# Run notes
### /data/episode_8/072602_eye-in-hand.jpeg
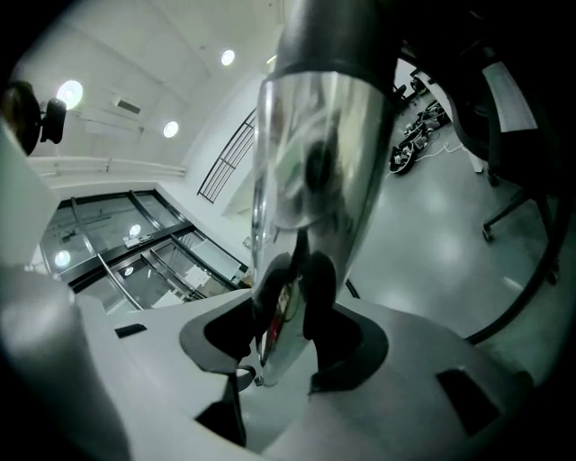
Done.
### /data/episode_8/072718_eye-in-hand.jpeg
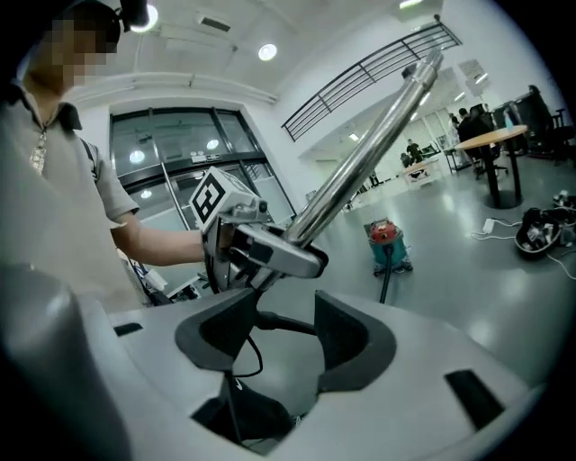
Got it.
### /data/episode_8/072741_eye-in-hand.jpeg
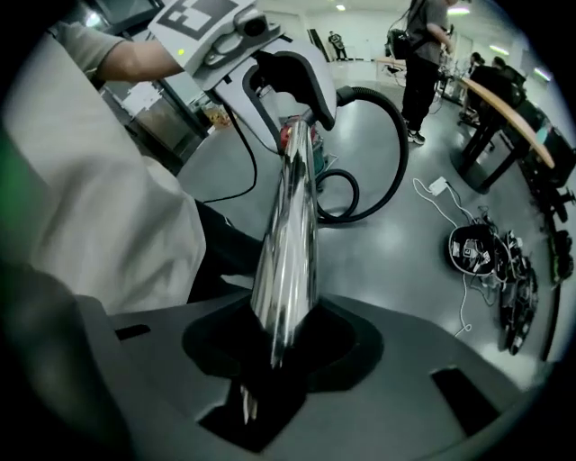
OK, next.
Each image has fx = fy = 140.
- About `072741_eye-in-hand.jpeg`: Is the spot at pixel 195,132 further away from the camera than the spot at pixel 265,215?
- yep
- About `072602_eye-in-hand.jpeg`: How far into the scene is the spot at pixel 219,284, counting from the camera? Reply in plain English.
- It's 283 centimeters away.
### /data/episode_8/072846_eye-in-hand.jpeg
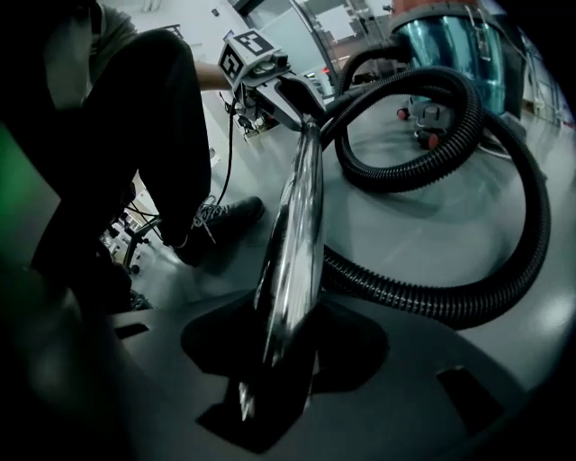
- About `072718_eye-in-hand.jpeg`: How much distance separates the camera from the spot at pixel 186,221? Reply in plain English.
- 206 centimeters from the camera.
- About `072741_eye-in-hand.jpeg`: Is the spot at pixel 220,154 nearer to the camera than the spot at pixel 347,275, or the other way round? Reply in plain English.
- Looks like the spot at pixel 347,275.
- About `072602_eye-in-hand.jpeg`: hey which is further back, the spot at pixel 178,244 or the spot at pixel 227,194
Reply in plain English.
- The spot at pixel 227,194, by depth.
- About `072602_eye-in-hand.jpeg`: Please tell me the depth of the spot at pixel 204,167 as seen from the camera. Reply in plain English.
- That's 459 centimeters.
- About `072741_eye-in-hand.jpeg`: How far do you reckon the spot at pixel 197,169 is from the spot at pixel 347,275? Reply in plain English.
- Looks like 234 centimeters.
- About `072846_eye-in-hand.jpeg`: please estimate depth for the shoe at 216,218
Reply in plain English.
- I'd say 29 centimeters.
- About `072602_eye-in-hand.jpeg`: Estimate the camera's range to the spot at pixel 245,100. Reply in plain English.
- Roughly 397 centimeters from the viewpoint.
